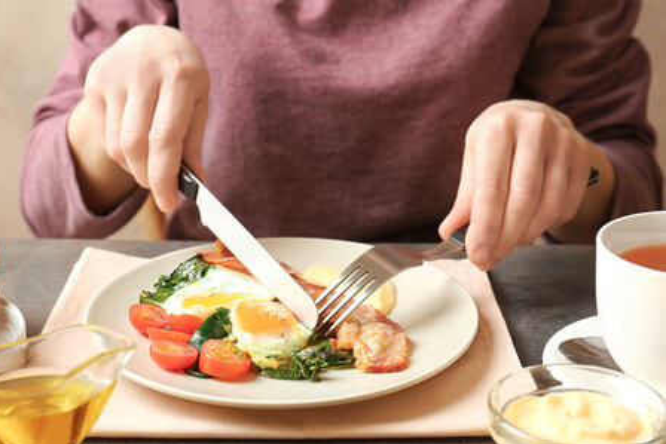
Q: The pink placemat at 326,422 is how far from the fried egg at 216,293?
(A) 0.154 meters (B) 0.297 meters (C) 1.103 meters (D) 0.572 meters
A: (A)
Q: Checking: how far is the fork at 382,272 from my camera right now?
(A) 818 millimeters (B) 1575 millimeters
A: (A)
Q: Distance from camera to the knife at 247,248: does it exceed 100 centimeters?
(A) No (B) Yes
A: (A)
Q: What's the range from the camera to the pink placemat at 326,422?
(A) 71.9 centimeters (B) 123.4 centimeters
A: (A)
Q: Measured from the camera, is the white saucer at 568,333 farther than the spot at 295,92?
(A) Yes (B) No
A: (B)
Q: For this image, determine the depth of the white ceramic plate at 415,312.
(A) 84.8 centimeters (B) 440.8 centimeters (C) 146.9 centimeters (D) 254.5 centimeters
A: (A)
